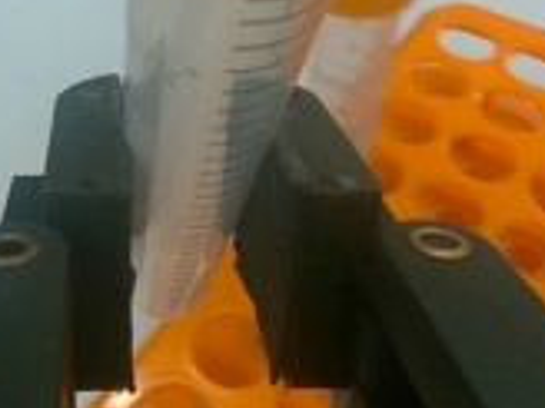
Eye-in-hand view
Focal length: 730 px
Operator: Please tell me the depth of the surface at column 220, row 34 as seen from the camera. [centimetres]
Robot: 6.1 cm.
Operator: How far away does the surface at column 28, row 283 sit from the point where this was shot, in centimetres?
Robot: 6.6 cm.
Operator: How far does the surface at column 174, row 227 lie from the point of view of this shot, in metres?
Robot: 0.092 m.
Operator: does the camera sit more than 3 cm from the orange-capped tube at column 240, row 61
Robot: Yep.
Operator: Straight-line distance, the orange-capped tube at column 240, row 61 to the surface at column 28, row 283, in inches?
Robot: 1.1 in.
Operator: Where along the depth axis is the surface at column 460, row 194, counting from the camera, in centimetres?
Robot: 20.6 cm.
